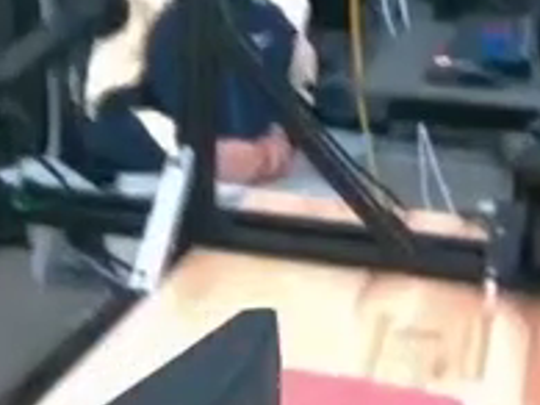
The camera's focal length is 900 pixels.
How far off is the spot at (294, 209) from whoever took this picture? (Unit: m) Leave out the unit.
1.051

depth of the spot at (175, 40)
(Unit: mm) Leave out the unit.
873

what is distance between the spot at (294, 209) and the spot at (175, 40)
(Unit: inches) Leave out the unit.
10.6

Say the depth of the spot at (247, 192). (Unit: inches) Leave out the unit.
43.2

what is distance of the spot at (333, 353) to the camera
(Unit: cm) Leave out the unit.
75.7

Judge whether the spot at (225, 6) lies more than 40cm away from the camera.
Yes.

